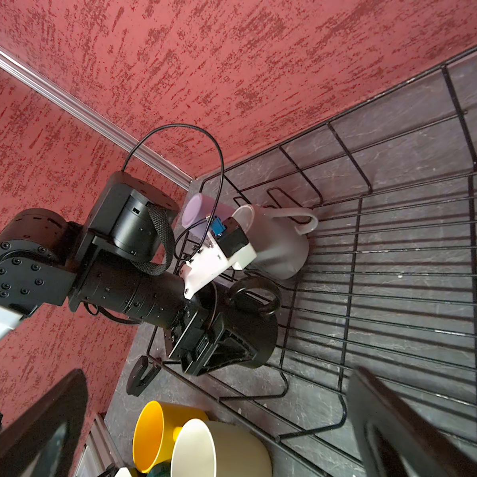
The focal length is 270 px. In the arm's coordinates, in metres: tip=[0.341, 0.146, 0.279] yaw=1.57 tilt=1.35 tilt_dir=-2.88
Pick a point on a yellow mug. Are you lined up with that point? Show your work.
Yellow mug: pixel (171, 413)
Going straight down, the gripper lands at: (458, 457)
Offset right in the image ≈ -0.305 m
Offset up in the image ≈ 0.064 m
Image right, in the arm's axes = (cos(yaw), sin(yaw)) = (cos(1.57), sin(1.57)) = (0.001, 1.000)
Image up, in the arm's axes = (-sin(yaw), cos(yaw)) = (-1.000, 0.001)
Move = offset right · image right + offset up · image up = -0.305 · (0.001, 1.000) + 0.064 · (-1.000, 0.001) = (-0.064, -0.305) m
New position = tip + move = (0.341, 0.146) + (-0.064, -0.305) = (0.277, -0.159) m
Distance to move = √((-0.064)² + (-0.305)²) = 0.312 m
Lined up (within 0.02 m)? 0.312 ≥ 0.02, so no
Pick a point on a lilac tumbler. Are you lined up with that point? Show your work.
Lilac tumbler: pixel (198, 209)
Going straight down, the gripper lands at: (458, 457)
Offset right in the image ≈ -0.152 m
Offset up in the image ≈ 0.288 m
Image right, in the arm's axes = (cos(yaw), sin(yaw)) = (cos(1.57), sin(1.57)) = (0.001, 1.000)
Image up, in the arm's axes = (-sin(yaw), cos(yaw)) = (-1.000, 0.001)
Move = offset right · image right + offset up · image up = -0.152 · (0.001, 1.000) + 0.288 · (-1.000, 0.001) = (-0.288, -0.152) m
New position = tip + move = (0.341, 0.146) + (-0.288, -0.152) = (0.053, -0.006) m
Distance to move = √((-0.288)² + (-0.152)²) = 0.326 m
Lined up (within 0.02 m)? 0.326 ≥ 0.02, so no
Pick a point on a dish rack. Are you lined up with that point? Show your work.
Dish rack: pixel (428, 293)
Going straight down, the gripper lands at: (458, 457)
Offset right in the image ≈ 0.041 m (measured parallel to the ground, though from here the point appears left of the landing spot)
Offset up in the image ≈ 0.124 m
Image right, in the arm's axes = (cos(yaw), sin(yaw)) = (cos(1.57), sin(1.57)) = (0.001, 1.000)
Image up, in the arm's axes = (-sin(yaw), cos(yaw)) = (-1.000, 0.001)
Move = offset right · image right + offset up · image up = 0.041 · (0.001, 1.000) + 0.124 · (-1.000, 0.001) = (-0.124, 0.041) m
New position = tip + move = (0.341, 0.146) + (-0.124, 0.041) = (0.217, 0.187) m
Distance to move = √((-0.124)² + 0.041²) = 0.131 m
Lined up (within 0.02 m)? 0.131 ≥ 0.02, so no
